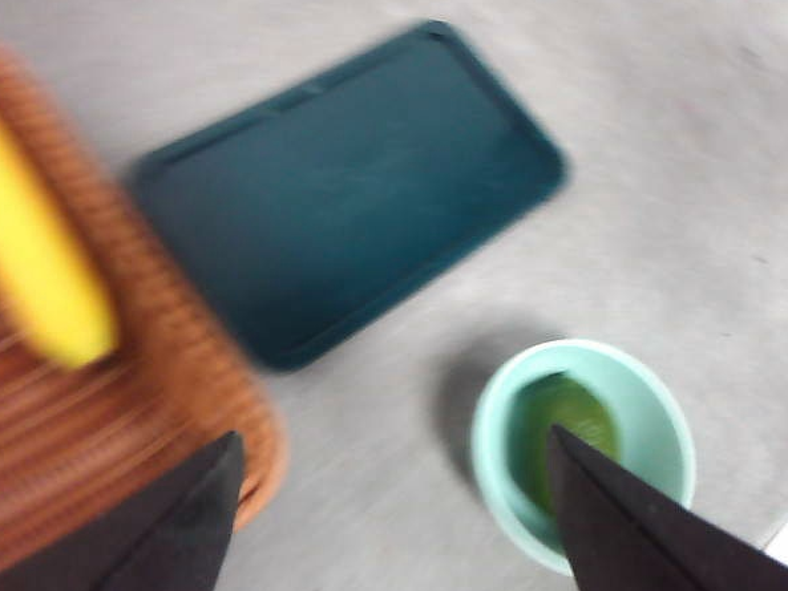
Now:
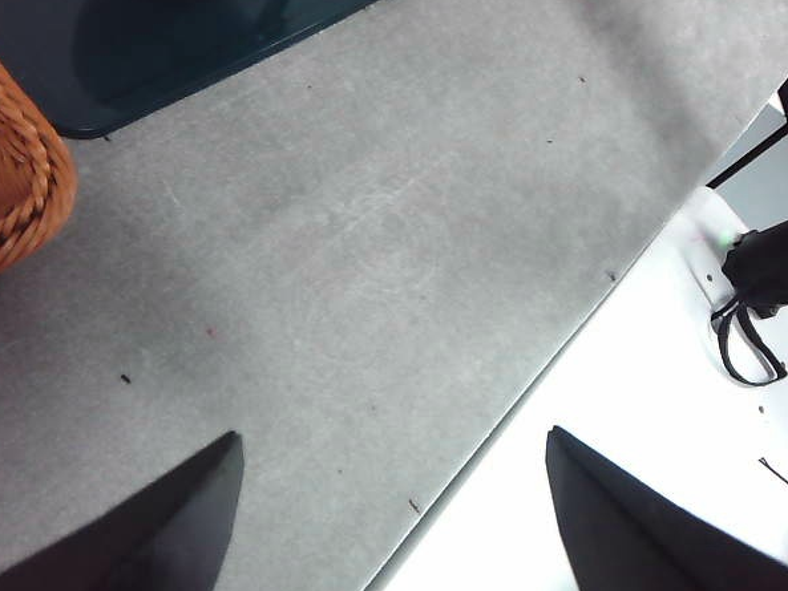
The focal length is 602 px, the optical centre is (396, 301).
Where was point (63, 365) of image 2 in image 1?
[257, 589]
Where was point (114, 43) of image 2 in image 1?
[309, 285]
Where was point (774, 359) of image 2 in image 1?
out of view
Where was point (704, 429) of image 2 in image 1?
out of view
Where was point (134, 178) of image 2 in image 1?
[320, 408]
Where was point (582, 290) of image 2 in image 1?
[761, 503]
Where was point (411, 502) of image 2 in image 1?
out of view
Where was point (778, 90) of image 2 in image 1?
out of view
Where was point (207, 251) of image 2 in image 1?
[378, 475]
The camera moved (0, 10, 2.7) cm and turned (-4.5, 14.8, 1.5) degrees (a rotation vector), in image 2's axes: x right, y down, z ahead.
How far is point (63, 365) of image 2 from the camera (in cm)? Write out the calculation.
In image 1: (257, 589)
Lens distortion: small
Corrected for the turn = (257, 589) rotated by (4.5, -14.8, -1.5) degrees = (95, 563)
Parallax in y = 563 - 365 = 198 px
Pixels from centre = 563 - 301 = 262 px
Depth = (focal length * move down - pixels from centre * move ahead) / parallax = (602 * 10 - 262 * 2.7) / 198 = (6020 - 707.4) / 198 = 5312.6 / 198 = 26.8 cm
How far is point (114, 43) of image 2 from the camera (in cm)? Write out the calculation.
In image 1: (309, 285)
Lens distortion: small
Corrected for the turn = (309, 285) rotated by (4.5, -14.8, -1.5) degrees = (138, 239)
Parallax in y = 239 - 43 = 196 px
Pixels from centre = 239 - 301 = -62 px
Depth = (focal length * move down - pixels from centre * move ahead) / parallax = (602 * 10 - (-62) * 2.7) / 196 = (6020 - (-167.4)) / 196 = 6187.4 / 196 = 31.6 cm
